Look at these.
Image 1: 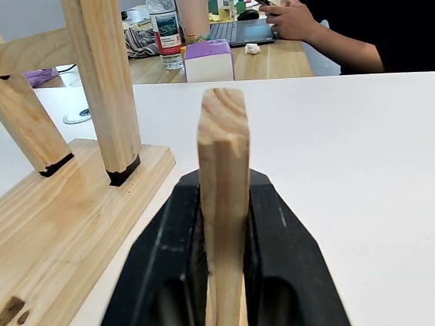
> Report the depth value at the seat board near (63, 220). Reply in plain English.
That's 20.1 cm.
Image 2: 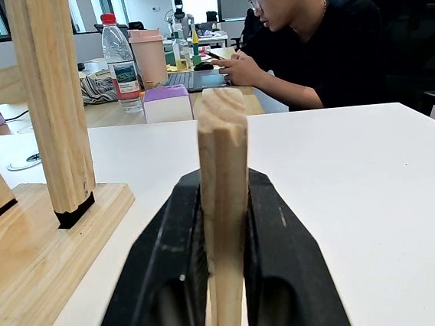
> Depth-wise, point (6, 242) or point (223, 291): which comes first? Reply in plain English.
Point (223, 291) is nearer.
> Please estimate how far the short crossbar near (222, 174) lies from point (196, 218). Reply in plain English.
~1.5 cm
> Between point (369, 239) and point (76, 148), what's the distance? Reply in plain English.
approx 26.8 cm
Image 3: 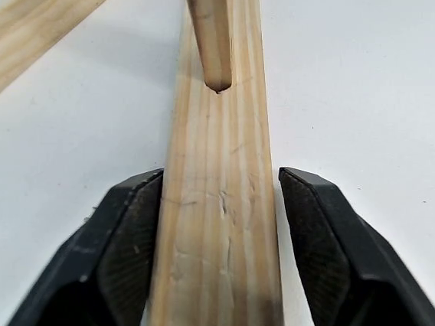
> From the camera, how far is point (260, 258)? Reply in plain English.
Maybe 7.5 cm.
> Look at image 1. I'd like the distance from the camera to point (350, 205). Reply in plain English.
20.1 cm from the camera.
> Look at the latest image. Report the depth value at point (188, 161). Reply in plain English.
I'd say 9.0 cm.
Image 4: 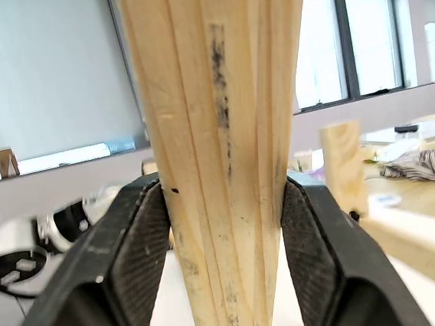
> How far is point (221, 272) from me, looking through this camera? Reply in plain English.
Looks like 9.1 cm.
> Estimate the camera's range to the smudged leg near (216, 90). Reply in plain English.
The depth is 6.2 cm.
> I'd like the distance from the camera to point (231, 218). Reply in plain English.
It's about 8.0 cm away.
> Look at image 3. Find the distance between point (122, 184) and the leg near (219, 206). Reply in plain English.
approx 3.4 cm
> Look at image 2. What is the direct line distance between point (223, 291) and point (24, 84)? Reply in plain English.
Around 19.6 cm.
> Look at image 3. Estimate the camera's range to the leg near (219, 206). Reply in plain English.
It's 8.2 cm away.
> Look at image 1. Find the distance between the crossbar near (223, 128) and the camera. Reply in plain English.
6.1 cm.
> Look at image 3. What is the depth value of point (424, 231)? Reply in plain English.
9.5 cm or so.
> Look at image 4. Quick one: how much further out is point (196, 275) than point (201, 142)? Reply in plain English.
Roughly 2.5 cm farther from the camera.
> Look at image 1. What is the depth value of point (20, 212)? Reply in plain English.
Somewhere near 21.4 cm.
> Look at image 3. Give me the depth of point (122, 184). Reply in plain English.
7.8 cm or so.
